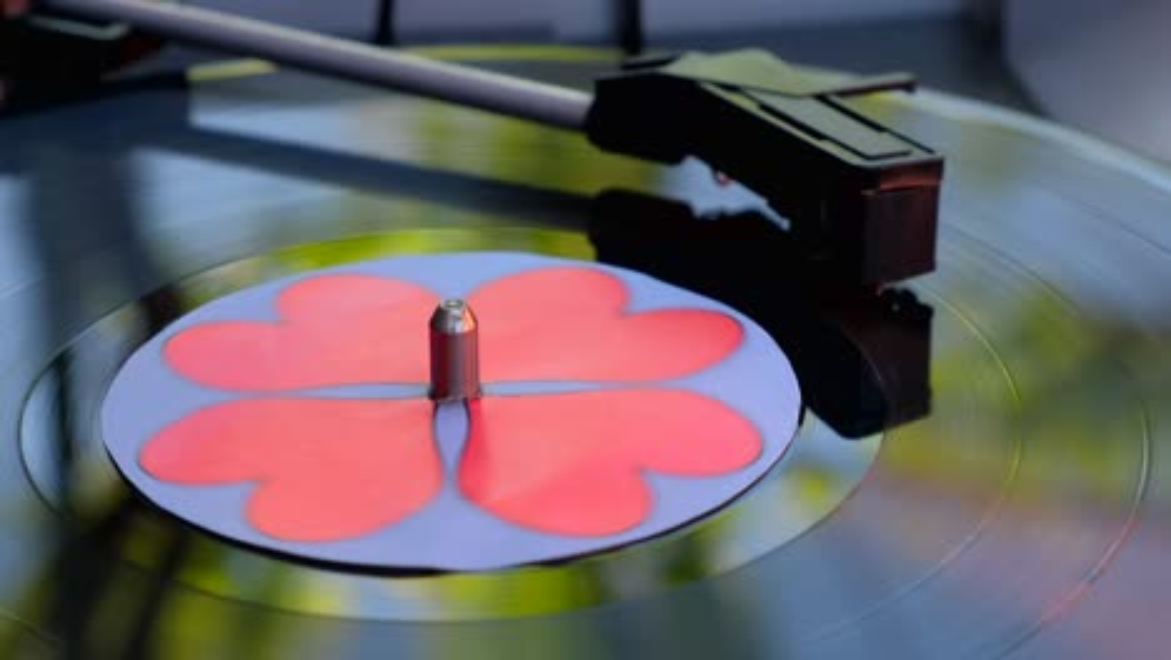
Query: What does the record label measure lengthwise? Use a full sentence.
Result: The estimated length of the record label is 0.100 m.
